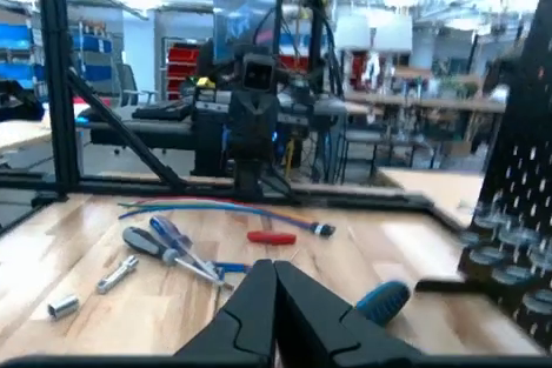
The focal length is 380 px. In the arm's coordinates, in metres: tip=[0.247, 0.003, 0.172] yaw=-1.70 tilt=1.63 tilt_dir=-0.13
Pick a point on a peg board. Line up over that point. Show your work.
Peg board: at (549, 171)
Where the gripper would land: below the picture
Error right in the picture ≈ 0.279 m
Error up in the picture ≈ 0.247 m
Picture right, in the arm's axes = (cos(yaw), sin(yaw)) = (cos(-1.70), sin(-1.70)) = (-0.129, -0.992)
Picture up, in the arm's axes = (-sin(yaw), cos(yaw)) = (0.992, -0.129)
Move = error right · picture right + error up · picture up = 0.279 · (-0.129, -0.992) + 0.247 · (0.992, -0.129) = (0.209, -0.309) m
Target = tip + move = (0.247, 0.003) + (0.209, -0.309) = (0.456, -0.306) m
Distance to move = √(0.209² + (-0.309)²) = 0.373 m
Lined up to begin with (within 0.02 m)? 0.373 ≥ 0.02, so no
